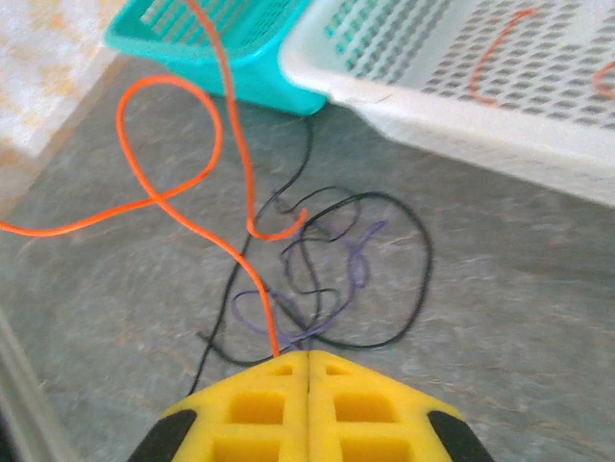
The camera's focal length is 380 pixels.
Prompt: Give me the difference in range between the spot at pixel [295, 105] and the spot at pixel [514, 271], the first being farther. (in cm) Roughly is fine.
Response: 10 centimetres.

Prompt: Is the spot at pixel [336, 221] in excess of 20 centimetres from the lens?
Response: Yes.

Prompt: Distance between the spot at pixel [336, 221] and the spot at pixel [48, 292] please
(in cm) Roughly is fine.
Response: 35 centimetres.

Prompt: Tell me the distance from the viewpoint to the spot at pixel [33, 278]. (in cm) Roughly is fine.
Response: 44 centimetres.

Prompt: Is the spot at pixel [53, 136] farther from the camera than the spot at pixel [48, 292]?
Response: Yes.

Prompt: Tell me the distance from the viewpoint to the spot at pixel [489, 237]. (in cm) Roughly is fine.
Response: 24 centimetres.

Prompt: Straight-line distance, the spot at pixel [489, 237] to the spot at pixel [33, 278]? (in cm) Roughly is fine.
Response: 49 centimetres.

